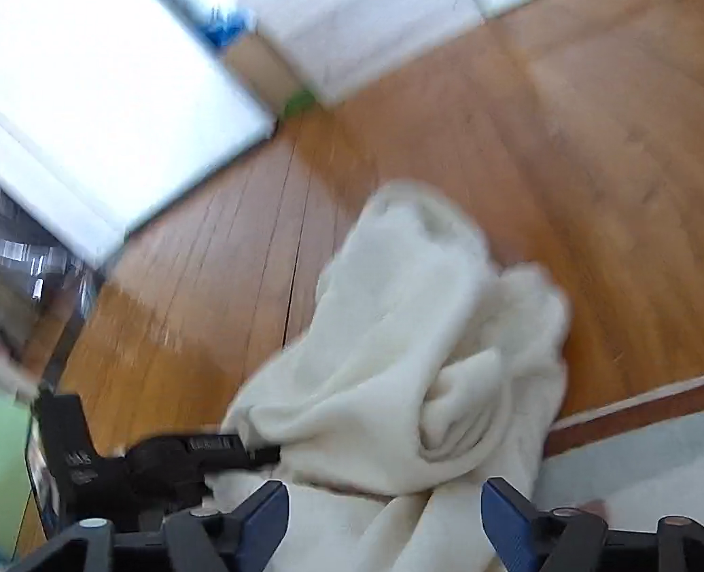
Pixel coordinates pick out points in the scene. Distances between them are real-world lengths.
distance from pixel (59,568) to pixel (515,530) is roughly 9.1 centimetres
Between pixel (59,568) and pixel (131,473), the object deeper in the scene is pixel (131,473).
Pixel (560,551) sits 6.9 centimetres from the camera.
